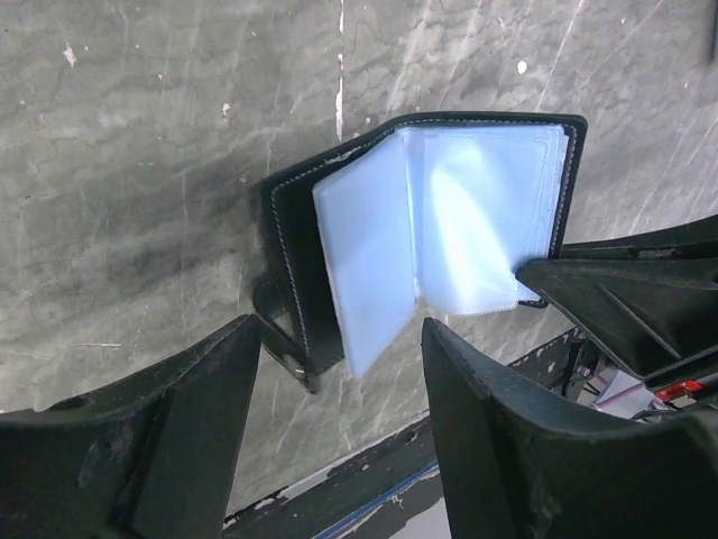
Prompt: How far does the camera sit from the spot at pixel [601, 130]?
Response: 12.1 in

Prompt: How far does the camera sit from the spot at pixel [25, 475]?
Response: 1.4 in

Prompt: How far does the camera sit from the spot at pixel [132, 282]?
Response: 6.3 in

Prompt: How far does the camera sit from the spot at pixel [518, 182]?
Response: 7.6 in

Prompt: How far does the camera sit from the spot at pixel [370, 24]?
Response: 6.9 in

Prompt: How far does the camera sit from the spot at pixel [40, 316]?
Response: 5.7 in

